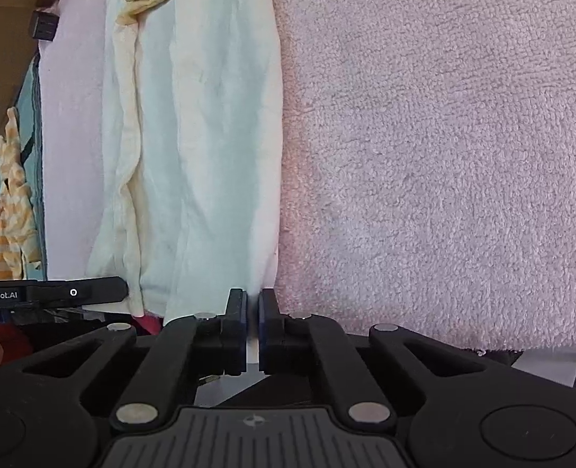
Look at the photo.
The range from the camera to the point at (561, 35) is 10 centimeters.
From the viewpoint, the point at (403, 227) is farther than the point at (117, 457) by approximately 10 centimeters.
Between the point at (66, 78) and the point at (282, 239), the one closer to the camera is the point at (282, 239).
